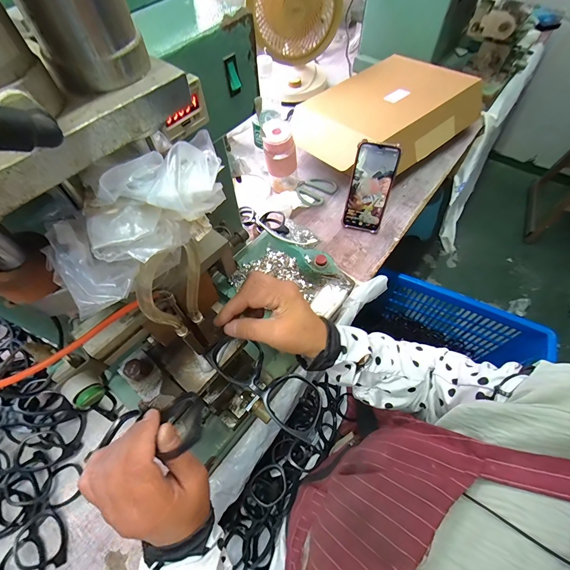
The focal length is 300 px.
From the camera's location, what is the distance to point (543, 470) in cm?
19.3

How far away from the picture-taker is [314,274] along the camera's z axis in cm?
50.3

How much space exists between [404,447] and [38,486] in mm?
472

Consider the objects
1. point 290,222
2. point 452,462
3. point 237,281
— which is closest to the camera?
point 452,462

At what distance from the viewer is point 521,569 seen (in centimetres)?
16.6

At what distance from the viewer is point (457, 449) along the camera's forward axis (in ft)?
0.768

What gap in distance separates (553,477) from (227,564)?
0.270 m

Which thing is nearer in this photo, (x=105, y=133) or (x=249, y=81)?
(x=105, y=133)

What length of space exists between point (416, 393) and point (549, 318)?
138.5 cm

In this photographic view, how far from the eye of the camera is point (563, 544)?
0.162m

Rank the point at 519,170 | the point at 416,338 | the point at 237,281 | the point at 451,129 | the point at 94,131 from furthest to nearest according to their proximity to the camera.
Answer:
1. the point at 519,170
2. the point at 416,338
3. the point at 451,129
4. the point at 237,281
5. the point at 94,131

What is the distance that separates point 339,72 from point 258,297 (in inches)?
40.21

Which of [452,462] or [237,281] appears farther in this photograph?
[237,281]

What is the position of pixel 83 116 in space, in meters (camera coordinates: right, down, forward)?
(-0.079, -0.066, 0.117)

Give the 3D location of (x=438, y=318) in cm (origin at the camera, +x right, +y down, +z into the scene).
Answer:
(54.5, 12.1, 106.3)

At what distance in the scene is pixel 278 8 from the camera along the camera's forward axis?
729 millimetres

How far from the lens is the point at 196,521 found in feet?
0.799

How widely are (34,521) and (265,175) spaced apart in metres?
0.725

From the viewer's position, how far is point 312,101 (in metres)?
0.748

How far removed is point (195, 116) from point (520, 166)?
2.337 meters

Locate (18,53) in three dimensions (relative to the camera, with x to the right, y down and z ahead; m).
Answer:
(-0.091, -0.079, 0.102)

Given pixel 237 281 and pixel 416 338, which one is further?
pixel 416 338

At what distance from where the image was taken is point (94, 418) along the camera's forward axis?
0.449 meters
